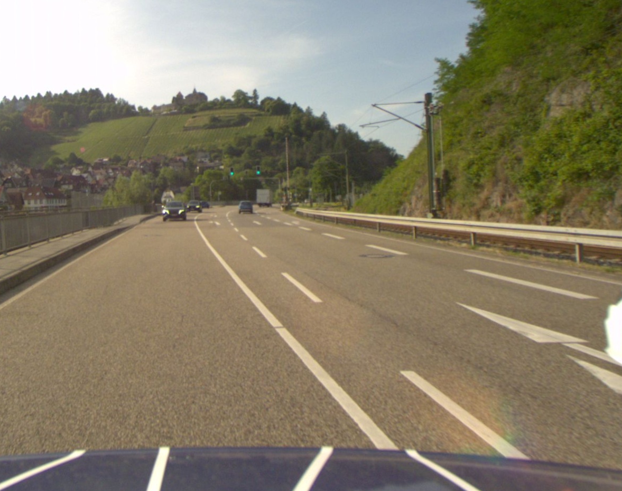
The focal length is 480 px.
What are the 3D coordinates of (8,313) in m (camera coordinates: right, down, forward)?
(-4.61, 1.11, 6.51)

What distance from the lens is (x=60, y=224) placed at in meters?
17.3

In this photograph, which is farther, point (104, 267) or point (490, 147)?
point (490, 147)

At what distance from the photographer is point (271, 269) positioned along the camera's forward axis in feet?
36.0

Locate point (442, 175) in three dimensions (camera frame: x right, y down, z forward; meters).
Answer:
(6.93, -4.15, 31.34)

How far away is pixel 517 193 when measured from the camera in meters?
25.8

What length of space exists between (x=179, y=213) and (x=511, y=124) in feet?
76.7

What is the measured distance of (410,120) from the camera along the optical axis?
31.4 m

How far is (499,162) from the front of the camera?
2673cm

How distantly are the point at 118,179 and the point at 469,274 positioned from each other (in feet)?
157

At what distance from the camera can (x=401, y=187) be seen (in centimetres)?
4082

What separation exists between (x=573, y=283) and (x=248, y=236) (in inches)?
486

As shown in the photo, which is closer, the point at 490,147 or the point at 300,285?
the point at 300,285

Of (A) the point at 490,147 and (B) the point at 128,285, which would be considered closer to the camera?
(B) the point at 128,285

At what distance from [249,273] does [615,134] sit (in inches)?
628

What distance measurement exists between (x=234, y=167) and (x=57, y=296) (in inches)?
2717

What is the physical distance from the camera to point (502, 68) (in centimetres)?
3268

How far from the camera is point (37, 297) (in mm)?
7699

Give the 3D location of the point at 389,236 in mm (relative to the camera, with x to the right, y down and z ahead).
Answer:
(2659, -393, 20487)

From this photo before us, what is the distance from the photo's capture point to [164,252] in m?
14.1

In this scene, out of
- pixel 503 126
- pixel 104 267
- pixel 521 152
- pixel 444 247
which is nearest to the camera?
pixel 104 267

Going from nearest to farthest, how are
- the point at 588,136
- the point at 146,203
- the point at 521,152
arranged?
the point at 588,136
the point at 521,152
the point at 146,203

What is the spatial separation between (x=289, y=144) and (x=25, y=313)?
73.1 meters
